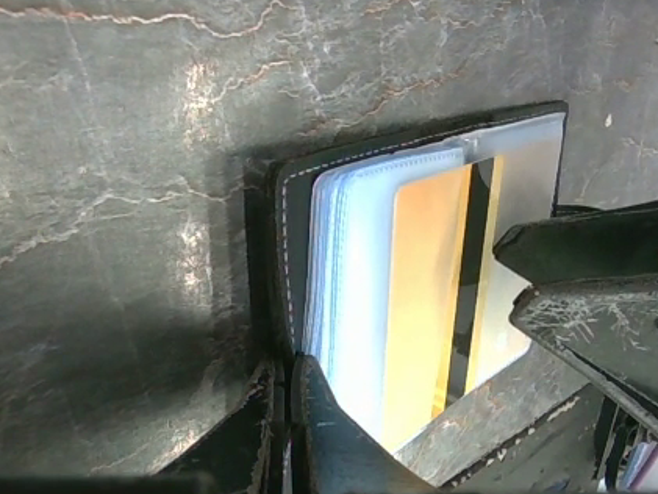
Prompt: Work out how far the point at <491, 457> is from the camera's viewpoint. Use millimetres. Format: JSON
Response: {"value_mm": 284}

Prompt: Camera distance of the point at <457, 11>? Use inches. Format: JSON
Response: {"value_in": 7}

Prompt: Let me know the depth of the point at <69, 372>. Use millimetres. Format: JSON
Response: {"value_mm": 111}

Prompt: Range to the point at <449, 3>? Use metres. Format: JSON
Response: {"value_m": 0.17}

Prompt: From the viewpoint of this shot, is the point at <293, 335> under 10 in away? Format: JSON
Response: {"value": true}

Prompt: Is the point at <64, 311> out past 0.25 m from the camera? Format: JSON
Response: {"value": false}

